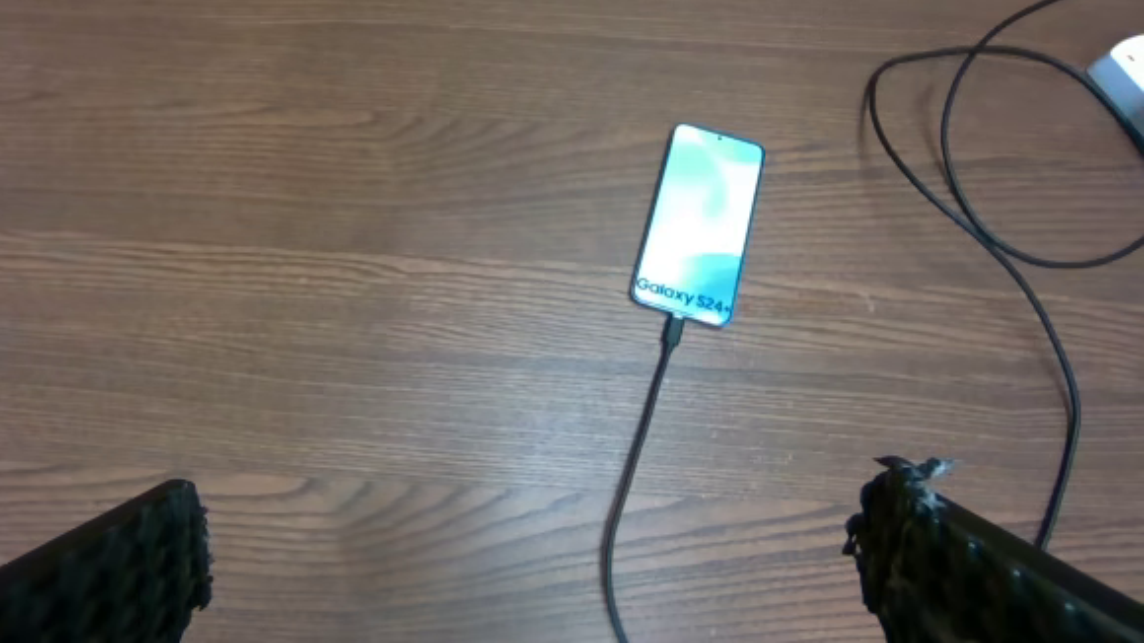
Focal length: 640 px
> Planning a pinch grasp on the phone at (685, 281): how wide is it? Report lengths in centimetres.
7.3 centimetres.
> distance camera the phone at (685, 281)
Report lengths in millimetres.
474 millimetres.
